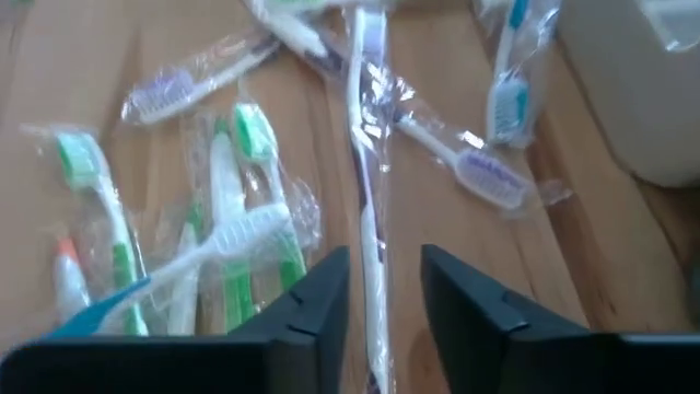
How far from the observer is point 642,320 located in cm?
13.7

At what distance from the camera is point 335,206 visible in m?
0.160

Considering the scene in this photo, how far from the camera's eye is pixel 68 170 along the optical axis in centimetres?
16.9

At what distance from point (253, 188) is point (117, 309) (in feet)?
0.226

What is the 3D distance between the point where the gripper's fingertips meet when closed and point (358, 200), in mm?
54

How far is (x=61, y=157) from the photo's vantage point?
0.172 metres

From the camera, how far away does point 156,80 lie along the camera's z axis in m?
0.184

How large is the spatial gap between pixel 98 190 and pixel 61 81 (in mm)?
80

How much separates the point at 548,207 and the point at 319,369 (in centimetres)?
13.3

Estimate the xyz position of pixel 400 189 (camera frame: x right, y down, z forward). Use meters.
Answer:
(0.020, -0.003, 0.161)

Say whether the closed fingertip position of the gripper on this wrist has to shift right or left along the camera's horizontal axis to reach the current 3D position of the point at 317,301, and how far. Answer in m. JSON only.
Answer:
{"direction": "left", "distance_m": 0.018}

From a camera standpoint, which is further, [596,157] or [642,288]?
[596,157]

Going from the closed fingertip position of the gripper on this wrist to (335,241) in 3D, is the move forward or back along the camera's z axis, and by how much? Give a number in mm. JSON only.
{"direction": "forward", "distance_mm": 45}

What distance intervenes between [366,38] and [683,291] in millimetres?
174

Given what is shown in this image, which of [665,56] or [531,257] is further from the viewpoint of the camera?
[665,56]

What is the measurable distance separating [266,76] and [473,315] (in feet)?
0.538

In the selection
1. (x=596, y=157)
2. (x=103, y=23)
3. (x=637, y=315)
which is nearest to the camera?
(x=637, y=315)

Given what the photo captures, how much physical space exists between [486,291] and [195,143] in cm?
15.4

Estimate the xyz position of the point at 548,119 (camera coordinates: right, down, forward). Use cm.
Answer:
(9.2, -3.7, 17.0)

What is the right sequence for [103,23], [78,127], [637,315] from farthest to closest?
[103,23] > [78,127] > [637,315]

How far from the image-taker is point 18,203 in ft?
0.553

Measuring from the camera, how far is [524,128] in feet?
0.533

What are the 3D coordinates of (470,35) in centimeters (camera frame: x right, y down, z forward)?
(6.1, -8.6, 18.9)

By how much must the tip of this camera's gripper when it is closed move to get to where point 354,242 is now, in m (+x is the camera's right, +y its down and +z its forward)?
(-0.012, 0.001, 0.044)

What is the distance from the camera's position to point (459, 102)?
0.175 metres

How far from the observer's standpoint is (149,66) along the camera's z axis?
0.639 ft
